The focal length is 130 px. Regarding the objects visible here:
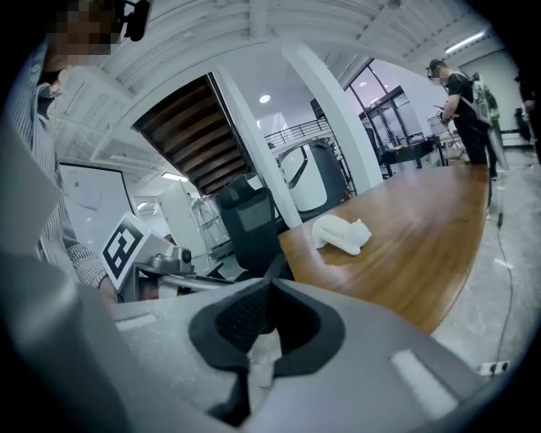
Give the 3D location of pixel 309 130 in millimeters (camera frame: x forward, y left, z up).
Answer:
(5109, -1773, 3901)

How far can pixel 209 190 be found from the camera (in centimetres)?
274.2

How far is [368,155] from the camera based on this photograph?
1.026m

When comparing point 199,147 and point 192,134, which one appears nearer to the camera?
point 192,134

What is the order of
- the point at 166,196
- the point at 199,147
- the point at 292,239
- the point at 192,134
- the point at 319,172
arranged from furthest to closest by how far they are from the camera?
the point at 166,196 > the point at 199,147 > the point at 192,134 > the point at 319,172 > the point at 292,239

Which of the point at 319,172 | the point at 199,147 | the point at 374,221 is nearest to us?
the point at 374,221

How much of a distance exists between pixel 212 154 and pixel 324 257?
2488 millimetres

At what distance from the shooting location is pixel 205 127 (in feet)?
5.448

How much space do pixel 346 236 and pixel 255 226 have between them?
66.9 centimetres

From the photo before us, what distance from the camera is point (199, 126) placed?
63.86 inches

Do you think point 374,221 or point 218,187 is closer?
point 374,221

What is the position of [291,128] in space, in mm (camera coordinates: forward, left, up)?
(5003, -889, 3890)

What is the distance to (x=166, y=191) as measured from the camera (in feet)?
8.012

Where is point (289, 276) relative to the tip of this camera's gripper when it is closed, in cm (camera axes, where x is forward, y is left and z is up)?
(48.5, -9.7, -24.6)

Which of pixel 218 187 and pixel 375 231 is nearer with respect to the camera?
pixel 375 231

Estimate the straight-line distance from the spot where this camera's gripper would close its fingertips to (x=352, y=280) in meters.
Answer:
0.209

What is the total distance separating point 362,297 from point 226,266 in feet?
6.661

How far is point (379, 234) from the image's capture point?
0.280 m

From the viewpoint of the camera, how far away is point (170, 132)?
4.774 ft

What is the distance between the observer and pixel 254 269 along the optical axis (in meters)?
0.998

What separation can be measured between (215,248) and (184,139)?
190.3 cm

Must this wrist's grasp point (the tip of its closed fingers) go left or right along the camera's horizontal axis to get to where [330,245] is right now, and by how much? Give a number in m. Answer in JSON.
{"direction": "right", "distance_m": 0.184}

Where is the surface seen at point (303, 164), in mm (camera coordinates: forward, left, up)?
(1459, -385, 617)

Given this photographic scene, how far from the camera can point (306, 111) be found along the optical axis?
4.646 meters

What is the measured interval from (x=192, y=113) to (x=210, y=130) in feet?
1.435

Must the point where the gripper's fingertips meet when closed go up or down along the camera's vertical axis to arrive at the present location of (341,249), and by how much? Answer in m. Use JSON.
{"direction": "down", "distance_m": 0.034}

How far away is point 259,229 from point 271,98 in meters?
6.185
